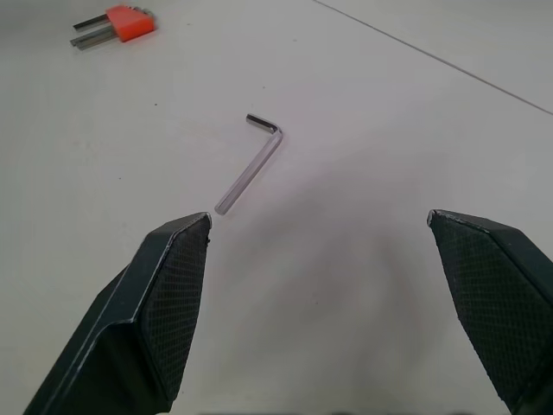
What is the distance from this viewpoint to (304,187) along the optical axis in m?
0.188

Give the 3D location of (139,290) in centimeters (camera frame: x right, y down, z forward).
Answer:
(-2.4, 1.5, 6.2)

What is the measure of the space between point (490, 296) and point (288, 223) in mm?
107

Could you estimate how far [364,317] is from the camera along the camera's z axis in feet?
0.442

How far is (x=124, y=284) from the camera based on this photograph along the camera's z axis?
0.208 feet

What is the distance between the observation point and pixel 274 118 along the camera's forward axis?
22.2cm

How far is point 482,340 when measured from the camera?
0.251ft

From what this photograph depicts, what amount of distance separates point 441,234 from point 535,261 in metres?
0.031

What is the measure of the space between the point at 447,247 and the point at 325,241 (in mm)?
74

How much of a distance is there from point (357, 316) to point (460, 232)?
0.064 meters

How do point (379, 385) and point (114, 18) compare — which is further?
point (114, 18)

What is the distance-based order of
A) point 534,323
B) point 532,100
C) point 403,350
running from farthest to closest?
point 532,100
point 403,350
point 534,323

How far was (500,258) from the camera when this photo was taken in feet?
0.228

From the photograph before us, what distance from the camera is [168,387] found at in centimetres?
6.7

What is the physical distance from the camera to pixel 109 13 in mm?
279

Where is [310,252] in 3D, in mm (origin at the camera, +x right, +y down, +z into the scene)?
(18, 21, 159)

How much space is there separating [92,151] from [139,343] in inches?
7.15

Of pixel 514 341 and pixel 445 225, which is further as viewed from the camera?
pixel 445 225

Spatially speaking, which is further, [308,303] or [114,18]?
[114,18]

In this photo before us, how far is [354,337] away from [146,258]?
92 millimetres

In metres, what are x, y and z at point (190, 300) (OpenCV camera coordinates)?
(-0.020, 0.022, 0.082)

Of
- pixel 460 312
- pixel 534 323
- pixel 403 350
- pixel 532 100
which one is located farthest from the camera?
pixel 532 100

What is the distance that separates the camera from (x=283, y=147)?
0.207 m
